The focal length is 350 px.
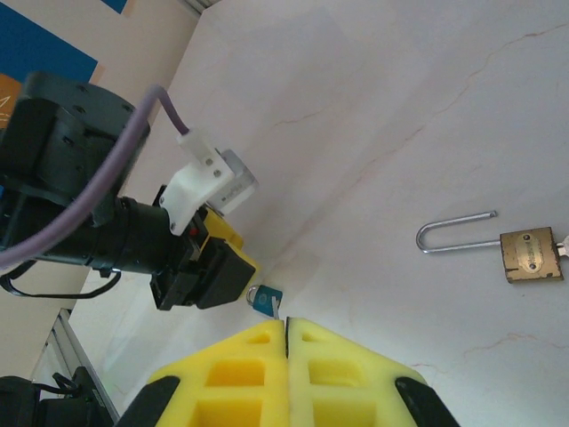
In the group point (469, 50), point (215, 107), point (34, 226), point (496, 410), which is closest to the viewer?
point (496, 410)

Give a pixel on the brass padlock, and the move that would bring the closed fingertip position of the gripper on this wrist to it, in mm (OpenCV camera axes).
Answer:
(532, 253), offset (139, -11, 100)

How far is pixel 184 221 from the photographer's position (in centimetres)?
27.2

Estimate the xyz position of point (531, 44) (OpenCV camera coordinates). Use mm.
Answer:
(178, -121, 247)

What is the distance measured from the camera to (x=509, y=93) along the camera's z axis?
246mm

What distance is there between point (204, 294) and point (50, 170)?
0.485ft

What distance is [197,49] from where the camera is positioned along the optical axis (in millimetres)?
698

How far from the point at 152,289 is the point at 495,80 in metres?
0.312

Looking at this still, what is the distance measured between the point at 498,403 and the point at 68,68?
0.802 metres

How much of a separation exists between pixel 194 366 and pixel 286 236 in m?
0.282

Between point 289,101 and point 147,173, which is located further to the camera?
point 147,173

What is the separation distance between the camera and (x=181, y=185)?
27.8cm

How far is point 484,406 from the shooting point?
0.195 m

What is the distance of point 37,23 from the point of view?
611 millimetres

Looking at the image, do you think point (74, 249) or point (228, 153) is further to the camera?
point (228, 153)

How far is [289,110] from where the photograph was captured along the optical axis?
41.7cm

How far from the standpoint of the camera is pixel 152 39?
736 millimetres

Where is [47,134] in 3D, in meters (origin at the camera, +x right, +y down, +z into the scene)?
(-0.130, -0.044, 0.192)
